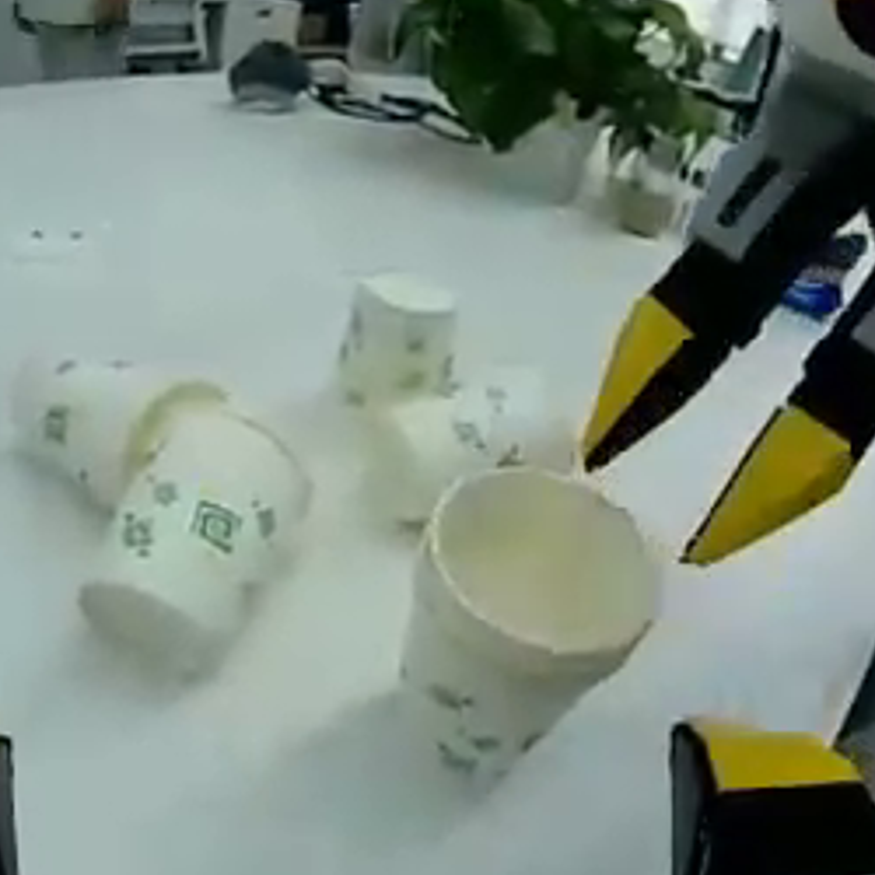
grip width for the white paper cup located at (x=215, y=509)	59 millimeters.
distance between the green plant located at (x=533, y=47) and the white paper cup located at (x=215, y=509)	669 millimeters.
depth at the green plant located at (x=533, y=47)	718 millimeters.
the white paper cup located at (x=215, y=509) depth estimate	263 millimeters.
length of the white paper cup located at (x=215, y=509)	99 millimeters.
